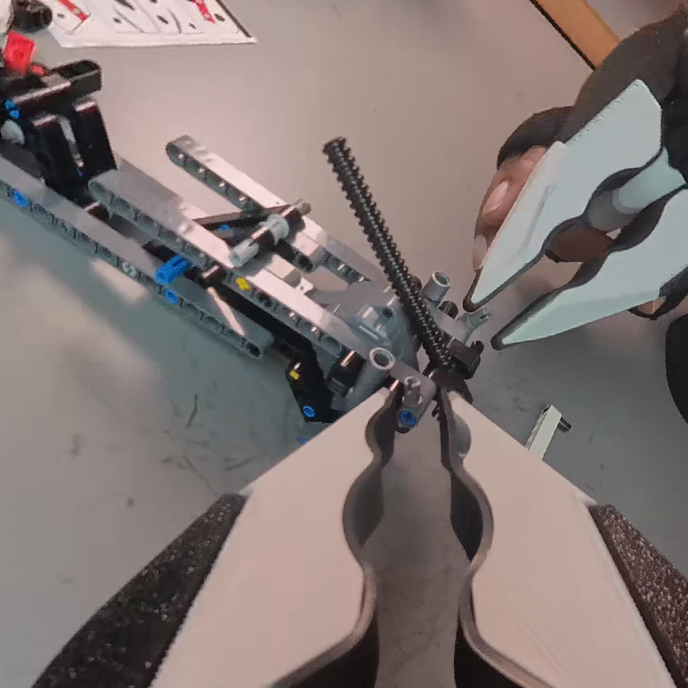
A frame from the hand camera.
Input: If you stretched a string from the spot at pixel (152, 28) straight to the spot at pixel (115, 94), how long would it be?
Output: 58 mm
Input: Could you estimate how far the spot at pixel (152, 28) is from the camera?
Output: 301 mm
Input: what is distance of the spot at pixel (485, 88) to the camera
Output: 447 mm
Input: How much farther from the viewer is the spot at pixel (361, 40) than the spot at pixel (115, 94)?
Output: 131 mm
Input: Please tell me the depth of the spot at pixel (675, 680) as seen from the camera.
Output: 53 mm
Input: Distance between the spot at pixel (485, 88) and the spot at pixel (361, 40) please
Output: 112 mm
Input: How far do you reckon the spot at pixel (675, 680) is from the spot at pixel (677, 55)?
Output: 223 mm
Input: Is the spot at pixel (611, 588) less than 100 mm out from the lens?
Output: yes
